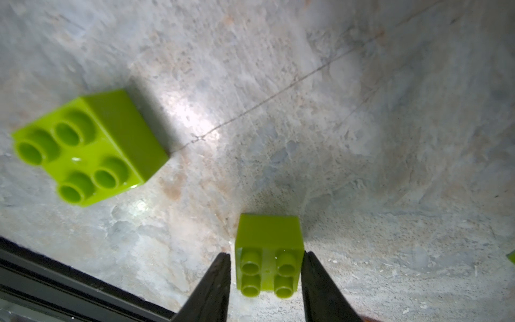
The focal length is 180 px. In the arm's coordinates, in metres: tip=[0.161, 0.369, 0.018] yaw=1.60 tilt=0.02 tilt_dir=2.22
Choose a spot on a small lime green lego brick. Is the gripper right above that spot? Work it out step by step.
Small lime green lego brick: pixel (268, 234)
Where the gripper would land: (263, 262)
Gap right in the picture ≈ 0.003 m
Gap up in the picture ≈ 0.019 m
Picture right, in the arm's axes = (cos(yaw), sin(yaw)) = (cos(1.60), sin(1.60)) = (-0.029, 1.000)
Picture up, in the arm's axes = (-sin(yaw), cos(yaw)) = (-1.000, -0.029)
Move = gap right · picture right + gap up · picture up = 0.003 · (-0.029, 1.000) + 0.019 · (-1.000, -0.029) = (-0.019, 0.002) m
New position = tip + move = (0.161, 0.369) + (-0.019, 0.002) = (0.142, 0.371) m
Length of the move = √((-0.019)² + 0.002²) = 0.019 m
Lined up (within 0.02 m)? 0.019 < 0.02, so yes
